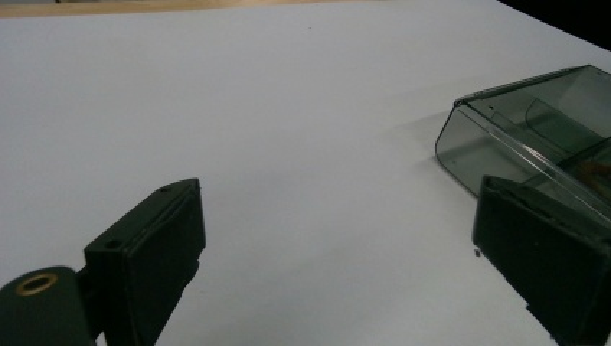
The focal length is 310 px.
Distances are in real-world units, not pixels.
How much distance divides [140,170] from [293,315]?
12.7 cm

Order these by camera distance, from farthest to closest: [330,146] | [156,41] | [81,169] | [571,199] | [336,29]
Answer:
[336,29], [156,41], [330,146], [81,169], [571,199]

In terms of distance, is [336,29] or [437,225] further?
[336,29]

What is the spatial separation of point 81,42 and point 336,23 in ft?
0.92

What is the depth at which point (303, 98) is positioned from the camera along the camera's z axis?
0.27m

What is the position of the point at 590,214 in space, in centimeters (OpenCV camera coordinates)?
(14.4, 2.1, 15.8)

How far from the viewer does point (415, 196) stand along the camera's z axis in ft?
0.68

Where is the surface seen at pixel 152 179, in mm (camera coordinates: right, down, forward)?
(-94, 4, 190)

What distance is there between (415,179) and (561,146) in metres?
0.15

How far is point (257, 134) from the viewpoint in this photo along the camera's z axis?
23.0 cm

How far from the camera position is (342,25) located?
39.7cm

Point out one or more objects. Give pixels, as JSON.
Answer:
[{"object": "box", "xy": [519, 136]}]

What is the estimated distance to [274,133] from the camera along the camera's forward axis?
0.23 metres

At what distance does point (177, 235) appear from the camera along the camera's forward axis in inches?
3.01

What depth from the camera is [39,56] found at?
264 mm

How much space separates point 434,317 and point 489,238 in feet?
0.28

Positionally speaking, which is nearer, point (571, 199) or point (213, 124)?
point (571, 199)

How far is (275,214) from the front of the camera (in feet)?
0.60
